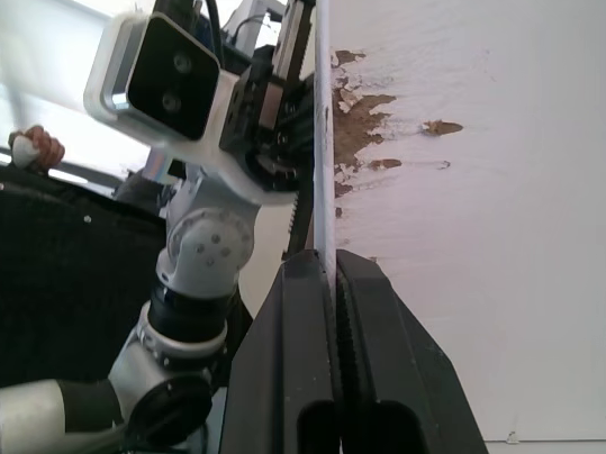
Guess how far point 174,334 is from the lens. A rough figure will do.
29 cm.
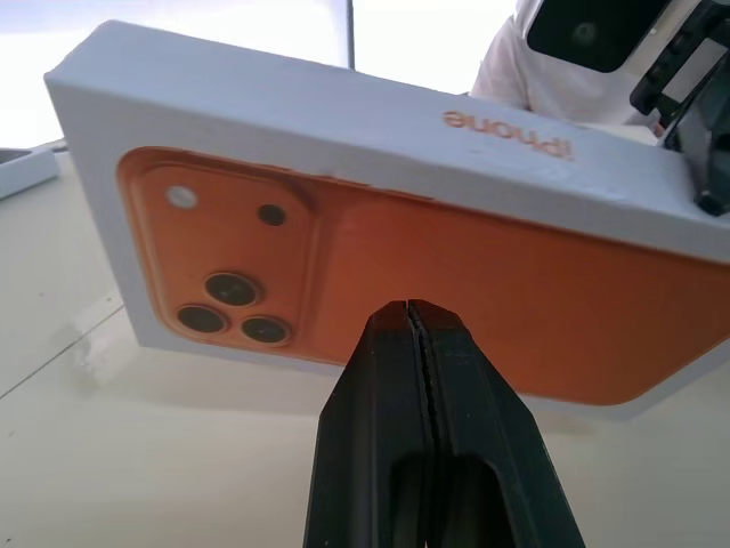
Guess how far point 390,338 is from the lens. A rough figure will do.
7 cm.
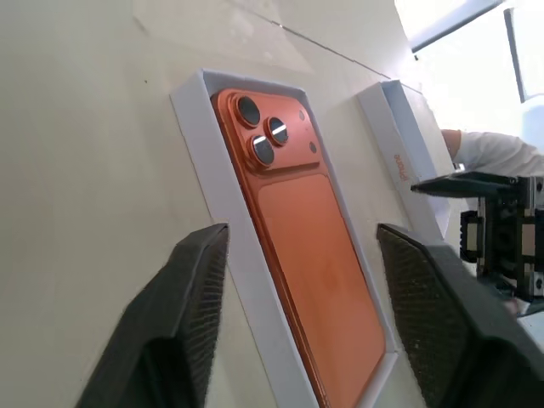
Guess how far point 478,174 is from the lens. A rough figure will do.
21 cm.
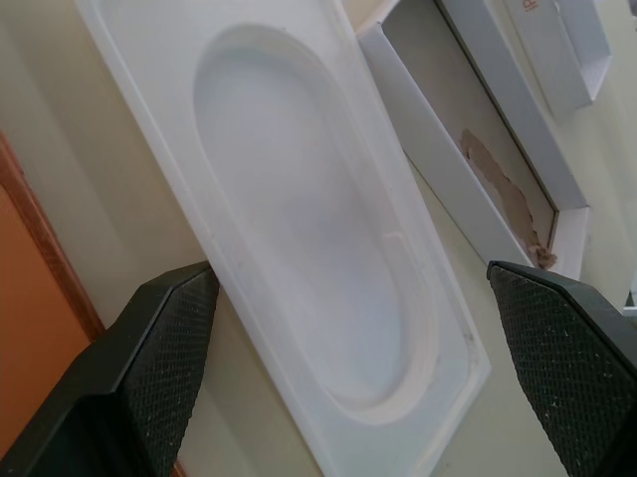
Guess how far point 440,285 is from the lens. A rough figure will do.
15 cm.
